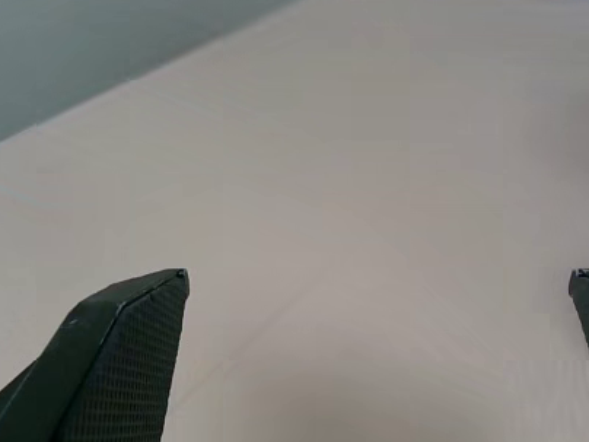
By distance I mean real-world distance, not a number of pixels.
The distance from point (64, 347) to point (114, 321) is 0.3 inches.
The real-world distance between point (156, 309) and point (86, 382) is approximately 1.0 inches.
The camera depth at point (114, 321) is 2.9 inches.
The distance of point (127, 288) from point (82, 320) is about 0.6 inches.
Point (156, 309) sits 3.5 inches from the camera.
Judging by eye, point (64, 347) is 2.8 inches from the camera.
